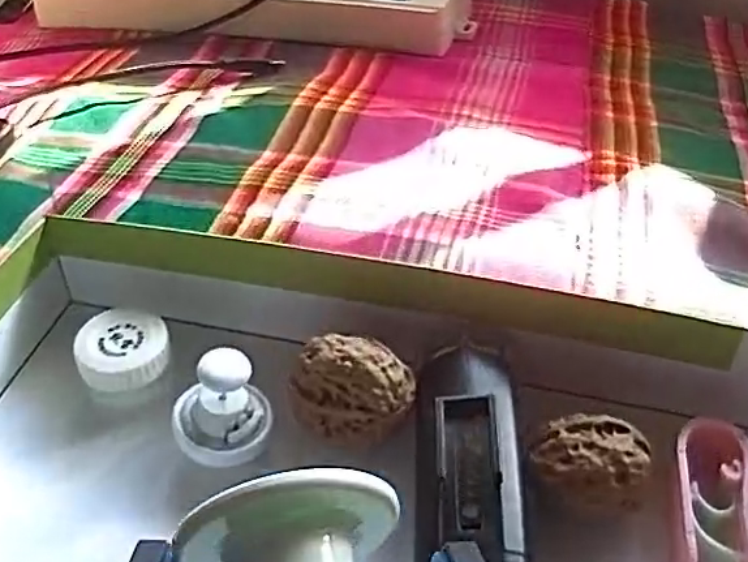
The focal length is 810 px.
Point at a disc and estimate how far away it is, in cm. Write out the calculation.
Position in the image: (223, 408)
Edge pixels: (222, 347), (222, 467)
Size in pixels = 467 - 347 = 120 px
Physical size: about 3.0 cm
Depth = focal length * physical size / size in pixels = 810 * 3.0 / 120 = 20.2 cm
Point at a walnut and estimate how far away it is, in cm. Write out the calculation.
Position in the image: (353, 391)
Edge pixels: (292, 373), (413, 404)
Size in pixels = sqrt((413 - 292)^2 + (404 - 373)^2) = 125 px
Physical size: about 3.1 cm
Depth = focal length * physical size / size in pixels = 810 * 3.1 / 125 = 20.1 cm
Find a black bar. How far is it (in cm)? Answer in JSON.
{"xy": [474, 467], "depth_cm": 17.5}
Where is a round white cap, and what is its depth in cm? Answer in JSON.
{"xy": [123, 350], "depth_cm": 21.2}
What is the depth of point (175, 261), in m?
0.229
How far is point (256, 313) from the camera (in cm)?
23.2
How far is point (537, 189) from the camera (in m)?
0.282
